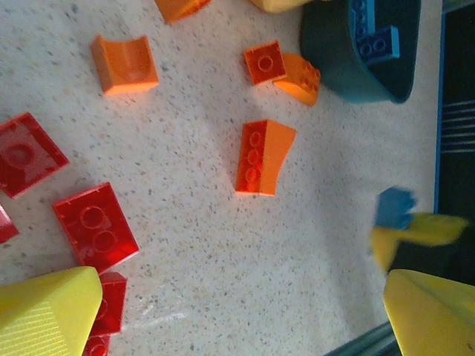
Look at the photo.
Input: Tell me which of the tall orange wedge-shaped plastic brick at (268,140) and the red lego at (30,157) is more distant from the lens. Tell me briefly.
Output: Farther: the tall orange wedge-shaped plastic brick
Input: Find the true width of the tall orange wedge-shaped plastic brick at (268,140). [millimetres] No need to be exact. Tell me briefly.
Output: Something like 40 mm.
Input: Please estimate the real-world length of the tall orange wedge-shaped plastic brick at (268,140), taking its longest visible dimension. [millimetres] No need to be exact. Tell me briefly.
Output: Roughly 63 mm at its longest.
